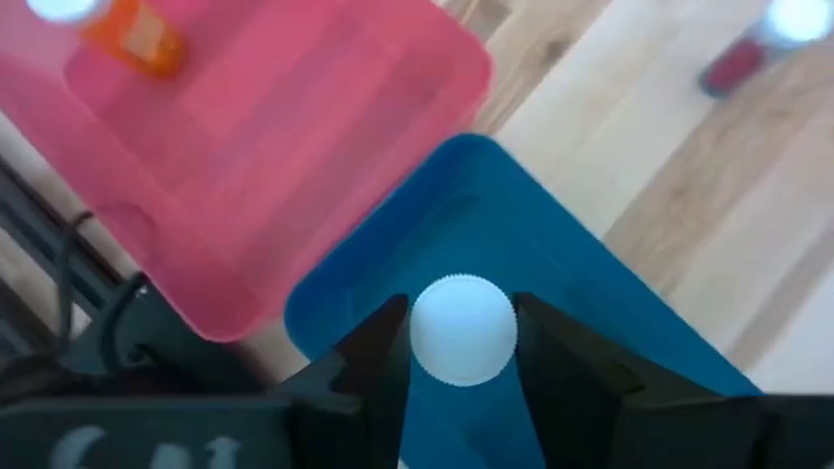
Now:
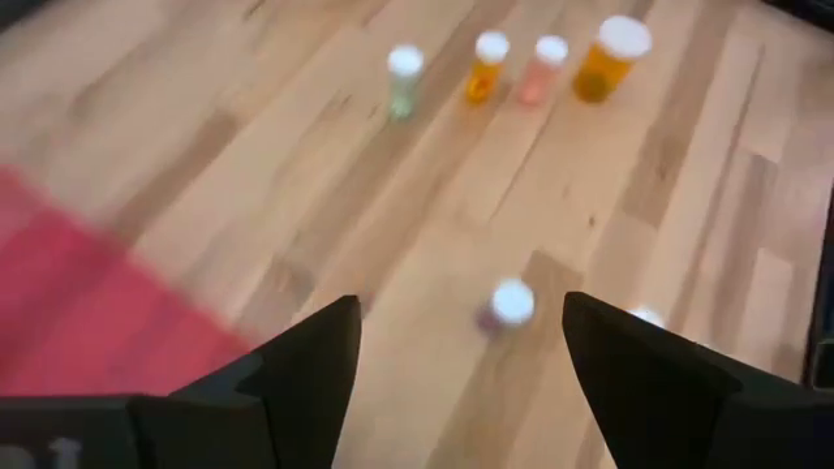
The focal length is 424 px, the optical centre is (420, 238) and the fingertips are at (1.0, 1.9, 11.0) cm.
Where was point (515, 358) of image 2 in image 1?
[746, 126]
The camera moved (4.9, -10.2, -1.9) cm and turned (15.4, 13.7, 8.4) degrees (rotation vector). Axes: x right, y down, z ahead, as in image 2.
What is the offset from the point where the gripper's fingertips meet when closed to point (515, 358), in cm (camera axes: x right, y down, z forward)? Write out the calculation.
Match in image 1: (746, 126)
Lens distortion: small
With the camera's turn undone = (746, 126) rotated by (-15.4, -13.7, -8.4) degrees = (590, 217)
Shift in y = 217 − 358 = -141 px
Pixels from centre = 217 − 238 = -21 px
Depth = (focal length × move down − pixels from centre × move ahead) ÷ shift = (424 × (-10.2) − (-21) × (-1.9)) ÷ (-141) = (-4324.8 − 39.9) ÷ (-141) = -4364.7 ÷ (-141) = 31.0 cm
Right of the camera = (x − centre x) × depth ÷ focal length = (515 − 420) × 31.0 ÷ 424 = 6.9 cm
Down from the camera = (y − centre y) × depth ÷ focal length = (358 − 238) × 31.0 ÷ 424 = 8.8 cm
From the fingertips = (right, down, depth) − fingertips = (6.9, 8.8, 31.0) − (1.0, 1.9, 11.0) = (5.9, 6.9, 20.0) cm
Would the fingertips close on that exact spot? no
